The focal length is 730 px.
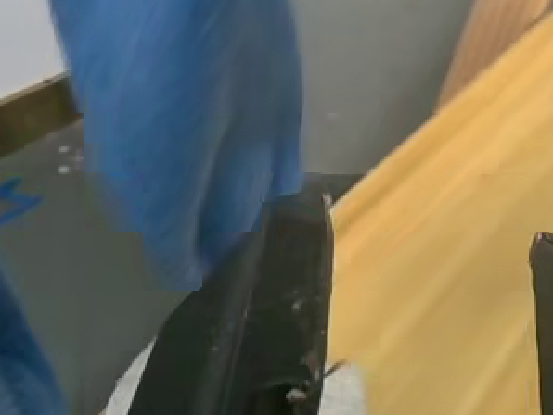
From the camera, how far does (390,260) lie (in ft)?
1.10

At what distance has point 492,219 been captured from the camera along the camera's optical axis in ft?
1.18

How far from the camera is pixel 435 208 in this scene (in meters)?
0.36

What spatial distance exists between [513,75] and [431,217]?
0.15m

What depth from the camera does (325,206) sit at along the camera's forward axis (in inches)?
3.51

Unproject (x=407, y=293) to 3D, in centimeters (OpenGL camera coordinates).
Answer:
(5.9, -3.9, -32.2)

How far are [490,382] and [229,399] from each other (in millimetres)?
258

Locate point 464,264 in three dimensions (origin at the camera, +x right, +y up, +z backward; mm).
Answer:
(89, -27, -338)

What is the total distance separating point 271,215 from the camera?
87mm

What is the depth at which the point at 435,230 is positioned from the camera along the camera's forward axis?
1.147ft

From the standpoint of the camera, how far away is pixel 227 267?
78 mm

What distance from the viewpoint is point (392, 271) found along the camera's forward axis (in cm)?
33.1

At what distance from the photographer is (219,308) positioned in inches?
2.79

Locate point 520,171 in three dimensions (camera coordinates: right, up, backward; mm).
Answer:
(134, 20, -387)
